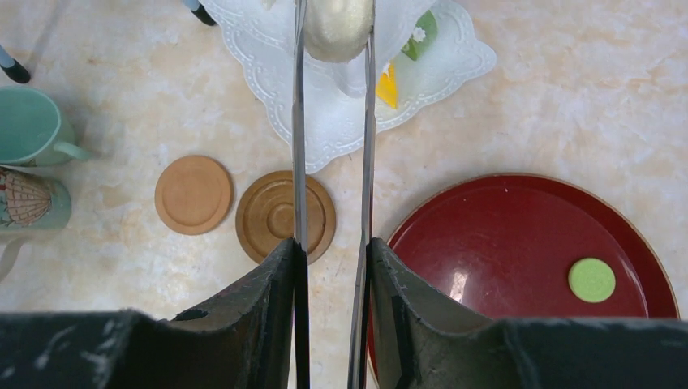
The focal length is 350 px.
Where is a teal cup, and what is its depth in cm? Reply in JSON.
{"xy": [36, 133], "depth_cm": 40.0}
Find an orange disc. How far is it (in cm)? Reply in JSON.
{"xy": [194, 190], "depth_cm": 39.4}
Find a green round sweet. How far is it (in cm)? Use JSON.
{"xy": [591, 273], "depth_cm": 35.8}
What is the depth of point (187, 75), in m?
0.42
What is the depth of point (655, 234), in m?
0.37
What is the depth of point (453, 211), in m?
0.38
